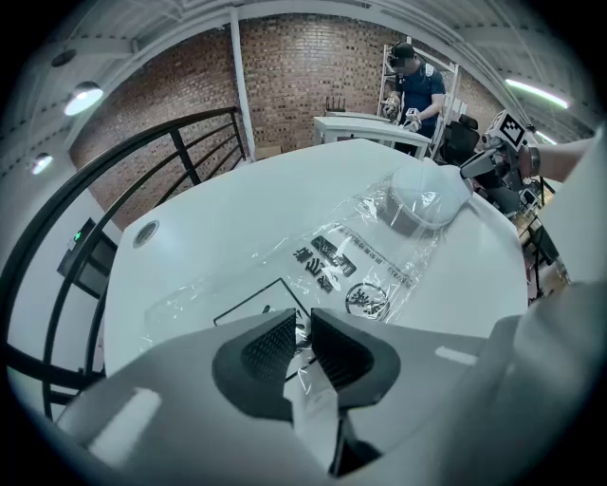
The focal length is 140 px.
How far off is the point at (x=186, y=236) from the point at (x=192, y=151) (cm)? No need to be exact.
Answer:
298cm.
Range to the point at (x=399, y=153) (cm)? No need to be exact.
Answer:
37cm.
does the point at (x=216, y=234) sit closer to the lens than the point at (x=192, y=151) does
Write 1 for yes and 0 for no.
Answer:
1
Is it the point at (x=186, y=236) or the point at (x=380, y=176) that's farther from the camera?
Answer:
The point at (x=380, y=176).
Camera-to-point at (x=423, y=260) range (cm)? No need to be exact.
Answer:
14cm.
Range to the point at (x=342, y=308) (cm)? No need to be exact.
Answer:
12cm.
What is the direct line distance between the point at (x=399, y=153) and the point at (x=216, y=234) (cm)? No need to be exact.
Answer:
55cm.
